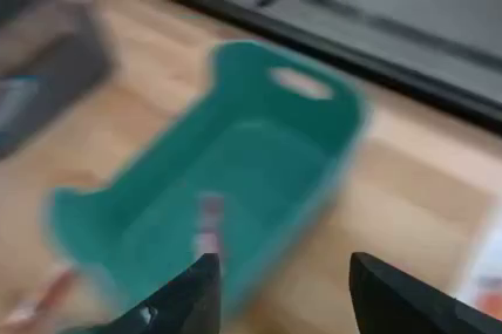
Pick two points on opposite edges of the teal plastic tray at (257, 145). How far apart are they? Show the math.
Real span ≈ 20.6 cm
Edge pixels: (103, 290), (332, 72)
Span in the image = √((332 - 103)² + (290 - 72)²) = 316 px
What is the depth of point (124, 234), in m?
0.307
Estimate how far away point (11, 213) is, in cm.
35.1
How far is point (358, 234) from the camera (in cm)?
28.9
